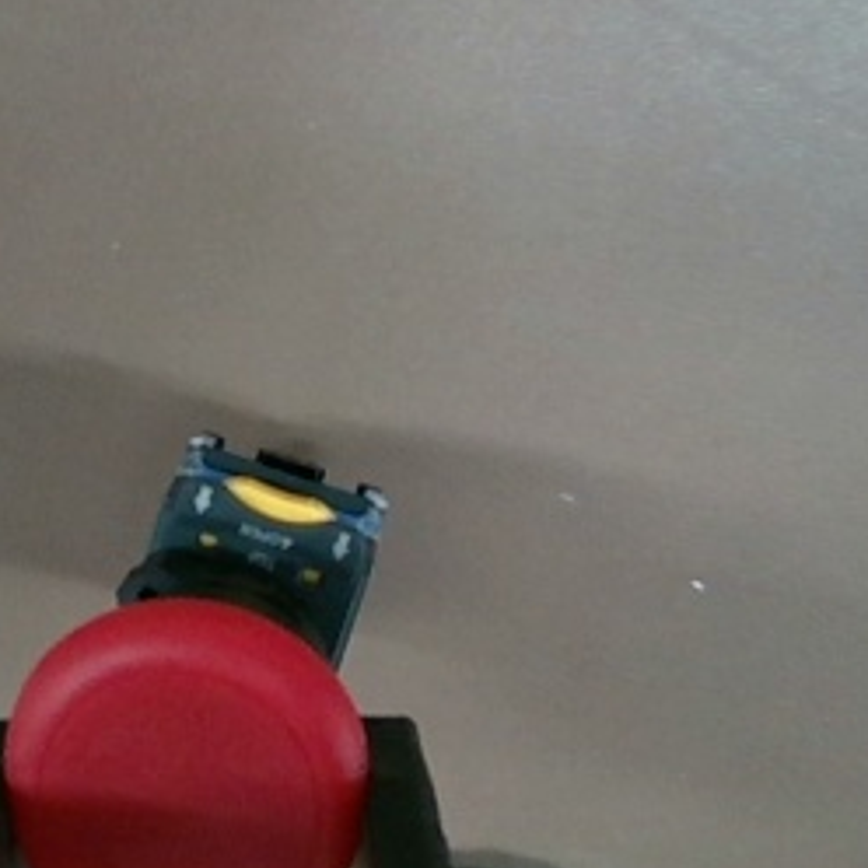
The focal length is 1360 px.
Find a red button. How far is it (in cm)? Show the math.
Pixel: (187, 761)
Edges: (8, 780), (365, 780)
Span in the image = 365 − 8 = 357 px
Physical span ≈ 3.6 cm
Distance = focal length × physical span / span in the image = 1360 × 3.6 / 357 = 13.7 cm
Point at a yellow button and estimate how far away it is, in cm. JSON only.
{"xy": [281, 505], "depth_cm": 17.0}
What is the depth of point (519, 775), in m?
0.24
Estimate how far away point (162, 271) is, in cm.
22.0
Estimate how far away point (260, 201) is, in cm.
21.7
